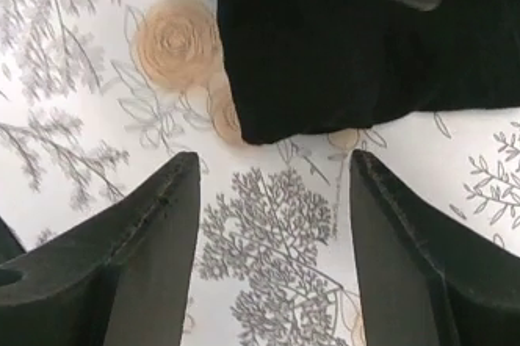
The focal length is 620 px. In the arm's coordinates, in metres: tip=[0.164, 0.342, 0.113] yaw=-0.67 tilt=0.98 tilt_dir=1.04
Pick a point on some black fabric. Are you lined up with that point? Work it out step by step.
Black fabric: pixel (326, 57)
Spot straight below the gripper: (328, 160)
Offset right in the picture ≈ 0.004 m
Offset up in the picture ≈ 0.037 m
Picture right, in the arm's axes = (cos(yaw), sin(yaw)) = (cos(-0.67), sin(-0.67)) = (0.784, -0.621)
Picture up, in the arm's axes = (-sin(yaw), cos(yaw)) = (0.621, 0.784)
Move = offset right * picture right + offset up * picture up = 0.004 * (0.784, -0.621) + 0.037 * (0.621, 0.784) = (0.026, 0.027) m
Target = tip + move = (0.164, 0.342) + (0.026, 0.027) = (0.190, 0.369) m
Length of the move = sqrt(0.026^2 + 0.027^2) = 0.037 m
Lined up (within 0.02 m)? 0.037 >= 0.02, so no
